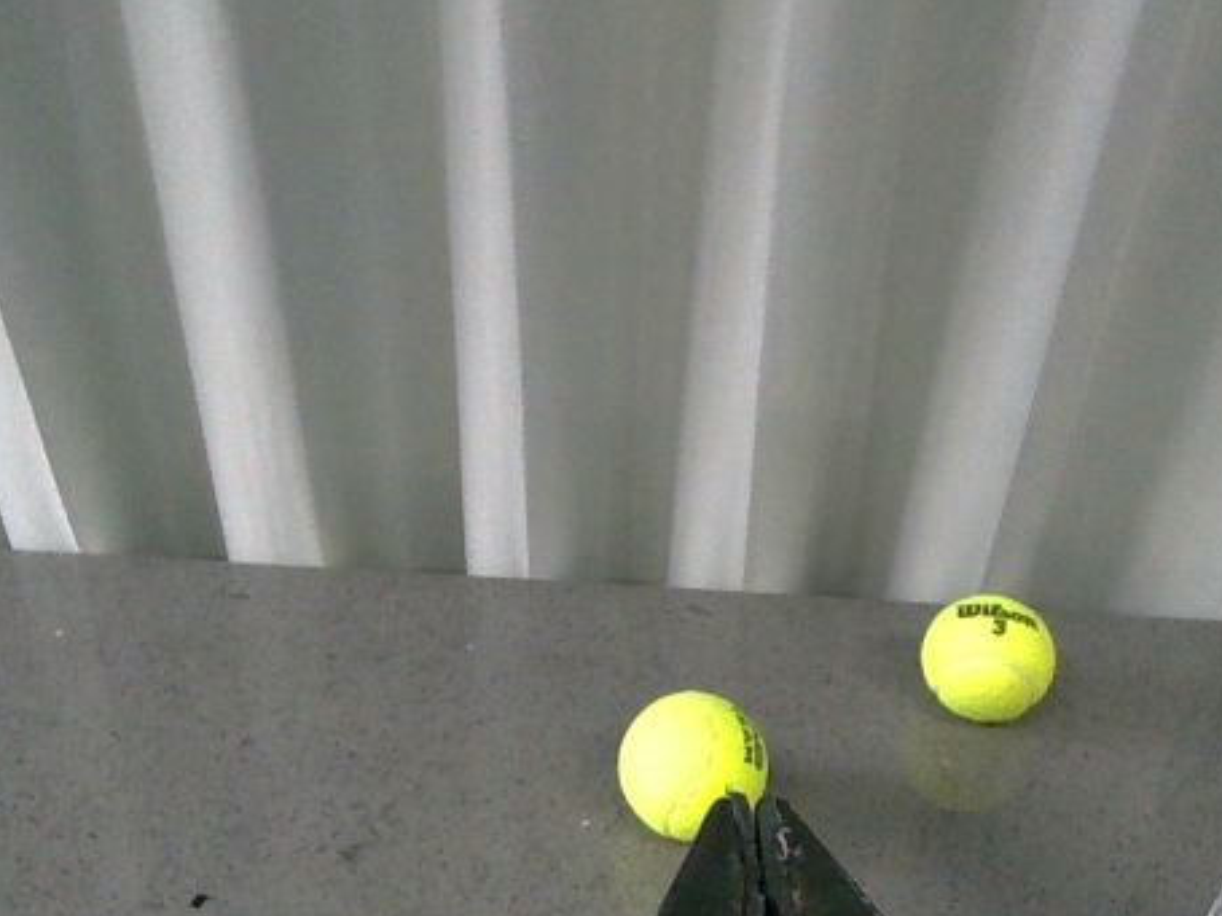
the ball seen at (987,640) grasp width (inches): 3
